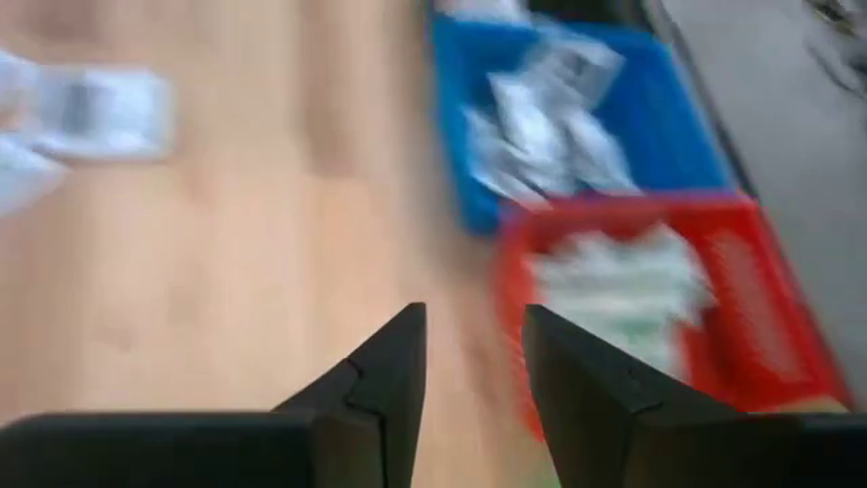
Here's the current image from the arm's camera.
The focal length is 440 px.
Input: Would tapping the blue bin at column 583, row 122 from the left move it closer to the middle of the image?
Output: No.
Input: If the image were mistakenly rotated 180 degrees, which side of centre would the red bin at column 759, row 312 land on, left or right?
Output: Left.
